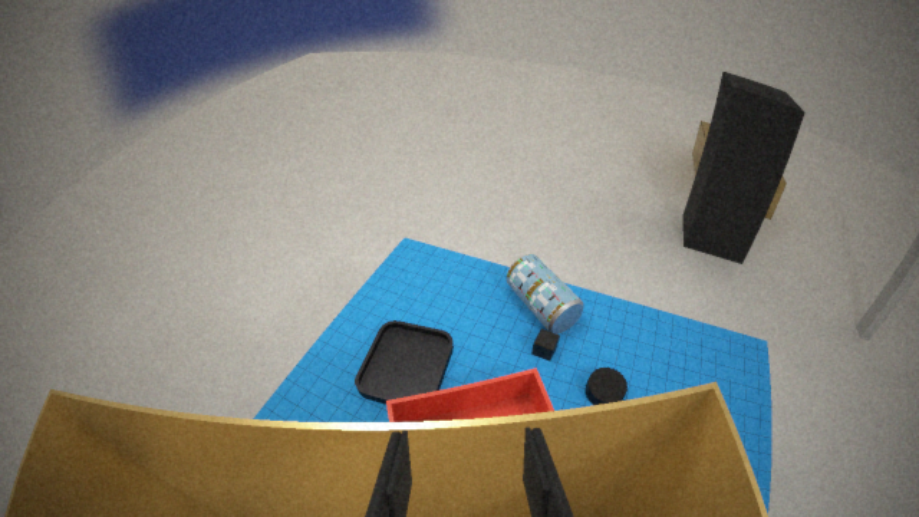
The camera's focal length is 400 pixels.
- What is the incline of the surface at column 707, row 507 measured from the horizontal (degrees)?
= 90
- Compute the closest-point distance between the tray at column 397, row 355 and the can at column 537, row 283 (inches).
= 4.9
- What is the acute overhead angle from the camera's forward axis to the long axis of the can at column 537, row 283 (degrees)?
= 26
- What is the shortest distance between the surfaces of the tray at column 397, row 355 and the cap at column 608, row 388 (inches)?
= 7.7
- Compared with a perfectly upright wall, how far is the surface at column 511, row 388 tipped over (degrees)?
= 0
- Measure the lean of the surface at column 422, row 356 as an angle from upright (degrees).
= 90
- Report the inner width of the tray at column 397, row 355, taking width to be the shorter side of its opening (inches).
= 4.1
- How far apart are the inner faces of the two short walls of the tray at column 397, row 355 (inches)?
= 4.8
